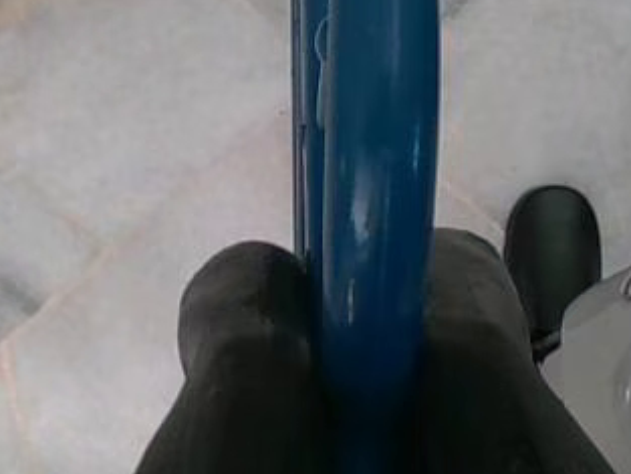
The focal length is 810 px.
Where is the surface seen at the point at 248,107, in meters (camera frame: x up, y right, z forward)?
(0.099, -0.052, 0.629)

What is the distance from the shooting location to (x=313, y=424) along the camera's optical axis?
0.066 m

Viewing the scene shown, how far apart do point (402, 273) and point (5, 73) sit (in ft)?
2.127

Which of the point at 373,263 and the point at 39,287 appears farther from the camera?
the point at 39,287

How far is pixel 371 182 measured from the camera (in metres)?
0.067

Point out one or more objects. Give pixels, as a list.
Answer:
- blue hanger (371,65)

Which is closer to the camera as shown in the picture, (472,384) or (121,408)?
(472,384)

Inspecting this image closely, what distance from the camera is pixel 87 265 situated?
2.123 ft

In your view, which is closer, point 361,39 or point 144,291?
point 361,39

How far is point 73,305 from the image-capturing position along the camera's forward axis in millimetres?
650

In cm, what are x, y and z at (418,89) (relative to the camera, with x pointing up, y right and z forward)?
(1.2, 0.8, 6.7)

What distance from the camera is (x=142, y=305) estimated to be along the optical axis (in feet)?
2.116

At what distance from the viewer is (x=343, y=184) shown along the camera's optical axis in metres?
0.068

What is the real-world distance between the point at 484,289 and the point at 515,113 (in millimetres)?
551

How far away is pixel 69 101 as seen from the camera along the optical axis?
0.642 m

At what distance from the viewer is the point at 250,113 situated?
62.9 centimetres

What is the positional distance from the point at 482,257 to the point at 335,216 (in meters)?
0.032

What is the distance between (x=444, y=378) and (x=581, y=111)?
57.8cm
